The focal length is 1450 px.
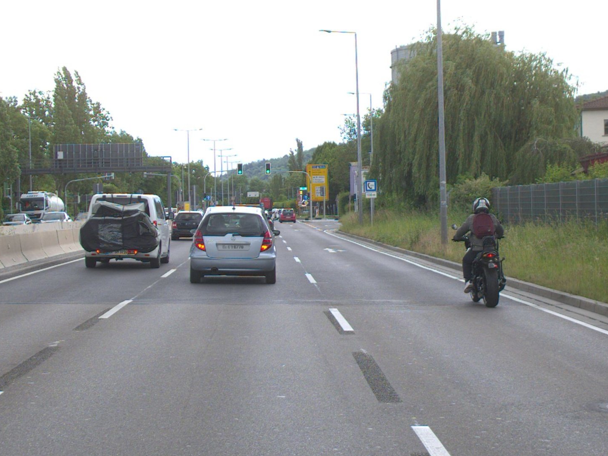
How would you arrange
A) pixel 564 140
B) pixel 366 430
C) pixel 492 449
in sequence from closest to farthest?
1. pixel 492 449
2. pixel 366 430
3. pixel 564 140

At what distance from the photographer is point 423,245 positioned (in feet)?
164

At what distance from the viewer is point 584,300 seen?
74.6 feet

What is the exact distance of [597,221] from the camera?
36041 millimetres

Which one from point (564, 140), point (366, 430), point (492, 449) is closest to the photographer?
point (492, 449)

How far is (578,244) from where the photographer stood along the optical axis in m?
35.7

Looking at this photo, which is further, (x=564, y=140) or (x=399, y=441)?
(x=564, y=140)

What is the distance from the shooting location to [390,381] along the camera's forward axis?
42.5 feet

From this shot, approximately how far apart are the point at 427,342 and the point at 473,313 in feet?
15.8

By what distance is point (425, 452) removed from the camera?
30.4 ft

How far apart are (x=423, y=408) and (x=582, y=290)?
13.5m

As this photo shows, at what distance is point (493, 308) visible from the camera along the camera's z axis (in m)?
22.5

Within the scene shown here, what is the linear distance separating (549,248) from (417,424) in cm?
2599

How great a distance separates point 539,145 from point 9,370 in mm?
65465

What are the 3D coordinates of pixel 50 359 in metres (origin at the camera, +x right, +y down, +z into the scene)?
(-2.56, 1.32, 14.60)

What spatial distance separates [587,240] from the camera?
35.8 meters

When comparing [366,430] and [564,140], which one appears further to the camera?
[564,140]

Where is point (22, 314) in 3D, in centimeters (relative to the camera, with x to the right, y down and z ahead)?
(-398, 122, 2038)

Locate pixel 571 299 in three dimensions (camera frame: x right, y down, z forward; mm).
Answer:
(4432, 1186, 23994)

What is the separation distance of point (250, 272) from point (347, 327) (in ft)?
32.2

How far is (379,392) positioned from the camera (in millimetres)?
12185

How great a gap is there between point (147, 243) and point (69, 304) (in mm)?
11427
